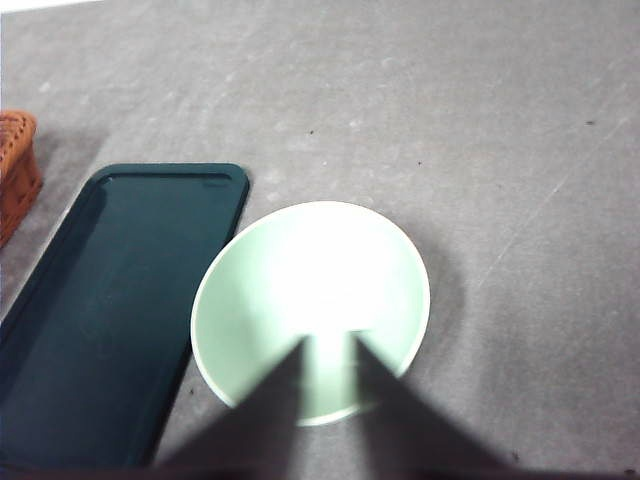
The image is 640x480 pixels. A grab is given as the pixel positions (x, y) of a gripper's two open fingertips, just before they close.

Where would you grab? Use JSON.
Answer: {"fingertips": [[340, 308], [425, 235]]}

